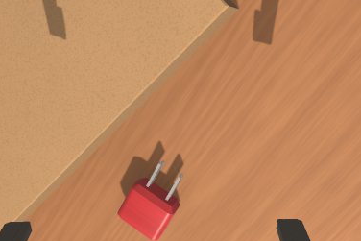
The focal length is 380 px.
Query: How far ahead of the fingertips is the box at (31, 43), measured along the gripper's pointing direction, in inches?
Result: 3.5 inches
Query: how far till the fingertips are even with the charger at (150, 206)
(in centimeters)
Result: 6.0 centimeters
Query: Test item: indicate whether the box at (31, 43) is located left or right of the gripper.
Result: Left
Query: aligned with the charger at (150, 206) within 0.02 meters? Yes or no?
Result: No
